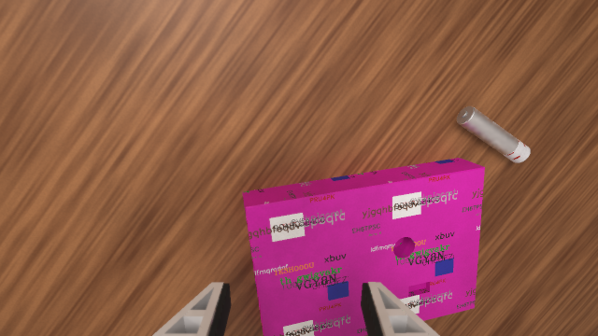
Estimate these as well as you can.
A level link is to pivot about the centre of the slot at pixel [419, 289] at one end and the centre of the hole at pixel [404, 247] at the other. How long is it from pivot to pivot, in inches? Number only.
1.1
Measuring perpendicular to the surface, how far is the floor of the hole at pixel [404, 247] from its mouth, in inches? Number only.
0.4
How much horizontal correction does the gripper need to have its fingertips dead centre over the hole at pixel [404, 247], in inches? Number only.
2.5
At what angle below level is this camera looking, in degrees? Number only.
70
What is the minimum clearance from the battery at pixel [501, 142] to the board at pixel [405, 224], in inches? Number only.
0.5
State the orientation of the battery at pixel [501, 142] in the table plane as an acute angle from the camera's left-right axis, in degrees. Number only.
31
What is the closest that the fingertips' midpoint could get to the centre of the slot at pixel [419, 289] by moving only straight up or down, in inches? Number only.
3.2
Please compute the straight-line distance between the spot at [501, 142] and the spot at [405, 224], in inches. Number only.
2.6
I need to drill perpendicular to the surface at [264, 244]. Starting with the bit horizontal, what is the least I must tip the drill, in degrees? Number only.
90
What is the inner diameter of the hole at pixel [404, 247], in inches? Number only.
0.4
